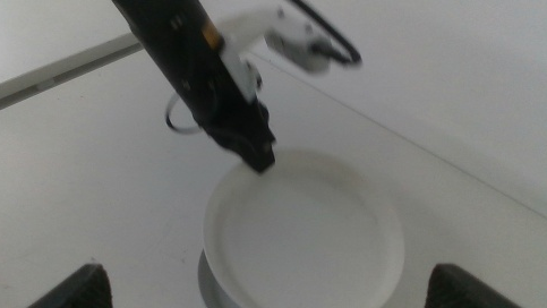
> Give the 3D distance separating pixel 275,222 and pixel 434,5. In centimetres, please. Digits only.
31.5
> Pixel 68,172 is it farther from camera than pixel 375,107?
no
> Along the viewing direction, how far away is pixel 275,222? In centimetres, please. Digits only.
53.7
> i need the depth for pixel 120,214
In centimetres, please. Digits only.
58.5
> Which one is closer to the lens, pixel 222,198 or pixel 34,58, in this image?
pixel 222,198
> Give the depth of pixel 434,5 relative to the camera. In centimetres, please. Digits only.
61.6
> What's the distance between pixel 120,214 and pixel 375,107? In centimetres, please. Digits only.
38.7
